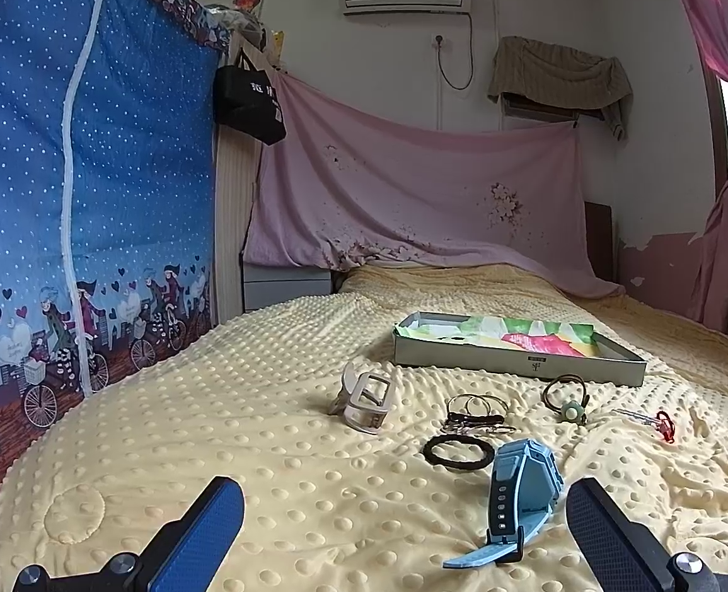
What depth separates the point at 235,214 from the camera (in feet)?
5.387

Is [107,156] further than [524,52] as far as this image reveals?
No

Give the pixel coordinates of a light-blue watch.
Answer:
[516, 499]

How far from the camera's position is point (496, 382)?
41.0 cm

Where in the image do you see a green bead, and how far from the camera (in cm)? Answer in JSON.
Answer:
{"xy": [570, 404], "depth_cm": 33.2}

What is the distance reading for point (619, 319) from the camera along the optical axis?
1214 millimetres

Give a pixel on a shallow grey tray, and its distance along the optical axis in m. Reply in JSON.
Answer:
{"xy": [513, 366], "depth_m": 0.441}

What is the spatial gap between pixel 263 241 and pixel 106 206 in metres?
0.919

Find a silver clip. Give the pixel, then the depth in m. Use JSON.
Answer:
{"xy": [658, 423], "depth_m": 0.291}

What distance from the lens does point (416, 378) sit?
0.417 meters

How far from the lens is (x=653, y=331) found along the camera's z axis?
1023 millimetres

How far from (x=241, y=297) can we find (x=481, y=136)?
57.92 inches

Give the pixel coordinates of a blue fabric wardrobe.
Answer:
(53,196)

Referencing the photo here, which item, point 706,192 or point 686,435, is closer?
point 686,435

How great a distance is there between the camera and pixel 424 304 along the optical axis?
3.001 feet

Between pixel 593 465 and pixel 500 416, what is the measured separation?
0.115 m

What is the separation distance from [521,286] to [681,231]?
0.797 m

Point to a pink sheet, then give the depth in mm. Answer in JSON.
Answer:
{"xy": [425, 196], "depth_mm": 1920}

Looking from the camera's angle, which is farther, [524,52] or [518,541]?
[524,52]

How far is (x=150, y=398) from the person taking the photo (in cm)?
31.7

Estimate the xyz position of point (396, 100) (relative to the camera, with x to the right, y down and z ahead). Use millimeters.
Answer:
(147, -1101, 1973)

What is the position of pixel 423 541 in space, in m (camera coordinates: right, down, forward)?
(0.032, 0.137, 0.185)

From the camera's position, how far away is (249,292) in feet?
5.612
